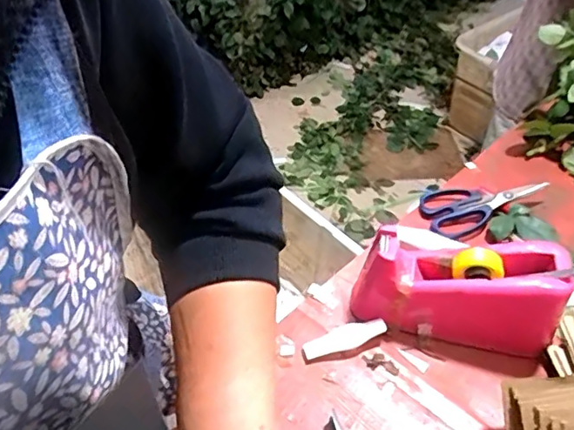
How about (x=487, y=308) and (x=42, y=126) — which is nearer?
(x=42, y=126)

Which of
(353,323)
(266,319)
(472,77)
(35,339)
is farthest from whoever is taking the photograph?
(472,77)

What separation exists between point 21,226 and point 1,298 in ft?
0.10

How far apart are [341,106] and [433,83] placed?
15.76 inches

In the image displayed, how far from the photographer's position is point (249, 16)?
2.05m

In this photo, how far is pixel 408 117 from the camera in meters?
2.11

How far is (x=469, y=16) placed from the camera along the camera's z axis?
7.497 ft

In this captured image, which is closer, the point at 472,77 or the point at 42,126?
the point at 42,126

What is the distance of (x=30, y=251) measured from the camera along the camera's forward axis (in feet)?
0.72

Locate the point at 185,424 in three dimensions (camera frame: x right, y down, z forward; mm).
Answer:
(-60, 123, 319)

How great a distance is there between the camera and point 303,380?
56.0 centimetres

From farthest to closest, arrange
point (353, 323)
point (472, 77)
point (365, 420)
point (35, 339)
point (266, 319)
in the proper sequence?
point (472, 77) > point (353, 323) > point (365, 420) > point (266, 319) > point (35, 339)

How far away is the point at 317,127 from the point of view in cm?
208.7

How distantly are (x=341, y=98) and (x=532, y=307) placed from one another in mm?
1860

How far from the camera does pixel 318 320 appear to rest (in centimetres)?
61.1

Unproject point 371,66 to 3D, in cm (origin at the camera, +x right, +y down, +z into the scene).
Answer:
(36.4, -64.2, 237.3)

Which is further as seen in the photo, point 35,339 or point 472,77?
point 472,77

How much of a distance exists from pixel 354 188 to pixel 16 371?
67.66 inches

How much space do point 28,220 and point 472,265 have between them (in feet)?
1.49

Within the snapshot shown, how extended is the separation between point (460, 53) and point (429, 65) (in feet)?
0.66

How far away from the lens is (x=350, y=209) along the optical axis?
1.85m

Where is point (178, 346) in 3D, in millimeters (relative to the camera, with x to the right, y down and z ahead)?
(-69, 83, 340)

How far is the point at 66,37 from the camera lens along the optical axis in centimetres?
21.9
